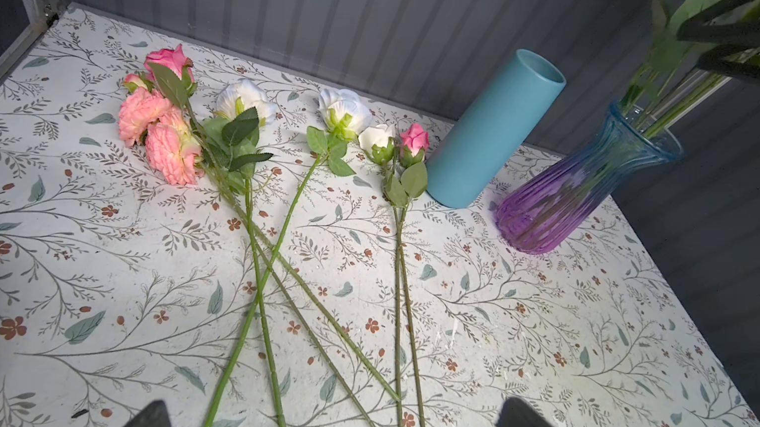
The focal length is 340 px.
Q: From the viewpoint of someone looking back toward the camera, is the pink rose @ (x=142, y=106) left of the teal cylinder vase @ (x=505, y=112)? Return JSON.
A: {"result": "no"}
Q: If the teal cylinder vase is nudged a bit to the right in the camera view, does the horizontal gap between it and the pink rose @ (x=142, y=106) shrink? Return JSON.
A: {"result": "no"}
